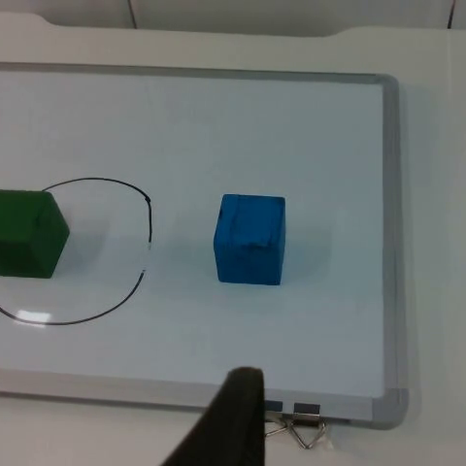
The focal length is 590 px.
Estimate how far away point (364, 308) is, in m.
0.439
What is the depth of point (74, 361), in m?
0.422
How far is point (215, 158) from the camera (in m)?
0.550
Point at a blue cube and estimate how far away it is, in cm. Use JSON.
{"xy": [252, 240], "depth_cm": 41.8}
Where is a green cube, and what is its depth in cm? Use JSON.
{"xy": [21, 234], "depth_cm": 43.5}
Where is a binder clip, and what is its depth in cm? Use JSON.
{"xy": [305, 429], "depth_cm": 38.8}
